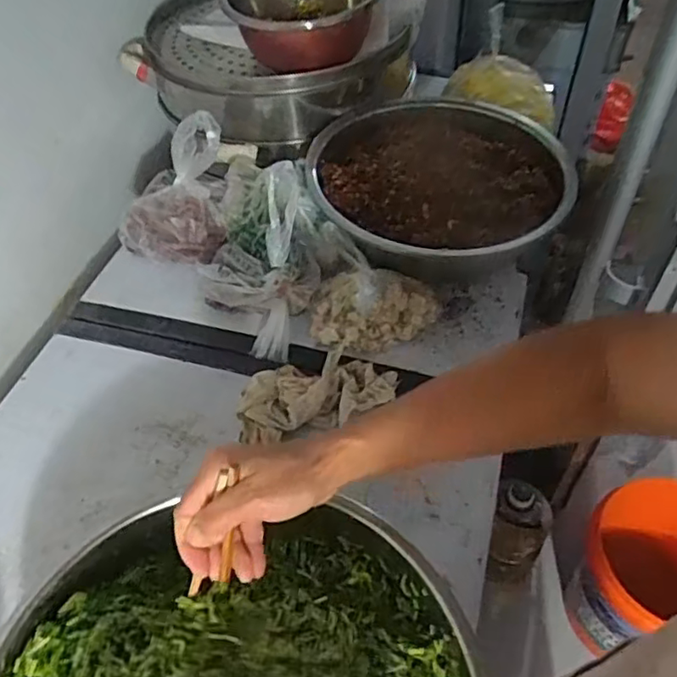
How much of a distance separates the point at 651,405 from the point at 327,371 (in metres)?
0.45

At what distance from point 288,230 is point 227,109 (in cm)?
31.4

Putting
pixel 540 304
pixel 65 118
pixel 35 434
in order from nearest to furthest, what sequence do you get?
pixel 35 434
pixel 65 118
pixel 540 304

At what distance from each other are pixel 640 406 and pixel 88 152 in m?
1.05

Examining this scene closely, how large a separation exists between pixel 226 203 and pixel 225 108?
0.657 feet

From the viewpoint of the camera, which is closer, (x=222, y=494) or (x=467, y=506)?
(x=222, y=494)

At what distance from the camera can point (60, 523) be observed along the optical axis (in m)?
0.71

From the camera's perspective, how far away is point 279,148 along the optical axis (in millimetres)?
1050

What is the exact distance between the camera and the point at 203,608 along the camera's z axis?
1.442 ft

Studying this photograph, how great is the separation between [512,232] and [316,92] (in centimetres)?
40.2

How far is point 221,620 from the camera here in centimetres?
43.5

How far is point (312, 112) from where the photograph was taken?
1.03 m

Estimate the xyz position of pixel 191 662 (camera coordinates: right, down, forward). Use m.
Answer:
(-0.100, 0.220, 0.415)

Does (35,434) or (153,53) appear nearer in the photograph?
(35,434)

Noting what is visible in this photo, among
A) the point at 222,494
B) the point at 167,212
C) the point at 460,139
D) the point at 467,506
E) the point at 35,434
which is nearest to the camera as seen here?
the point at 222,494

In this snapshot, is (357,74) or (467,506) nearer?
(467,506)

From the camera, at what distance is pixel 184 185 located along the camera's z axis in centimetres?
91.7

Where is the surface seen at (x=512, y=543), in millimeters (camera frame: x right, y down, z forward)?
(389, 457, 1364)

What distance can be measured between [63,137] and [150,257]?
36.6 centimetres

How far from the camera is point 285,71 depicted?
101.0 centimetres

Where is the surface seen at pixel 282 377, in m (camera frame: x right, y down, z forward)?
(-0.069, 0.048, 0.765)

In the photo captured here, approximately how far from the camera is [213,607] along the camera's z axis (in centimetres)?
43.9

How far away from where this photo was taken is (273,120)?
1.01m
